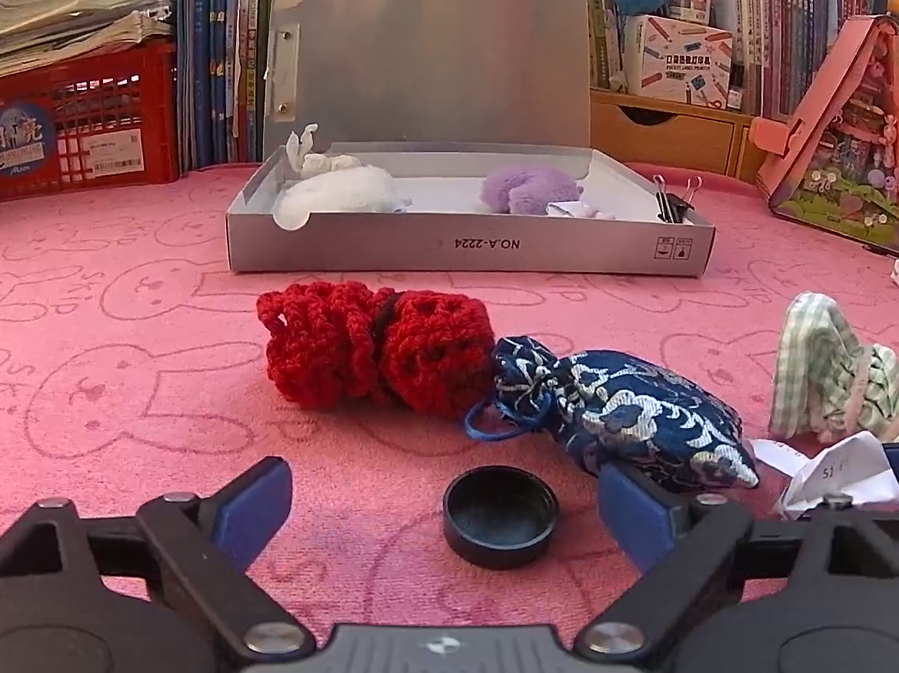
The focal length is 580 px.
With pixel x increasing to the right, is the image centre's x minus the blue flowered pouch at <624, 423>'s x-coordinate negative or positive?
(A) positive
(B) negative
Answer: (B) negative
If this photo were rotated 90 degrees clockwise, would the blue flowered pouch at <624, 423> end up nearer the bottom or top?
(A) top
(B) bottom
Answer: (B) bottom
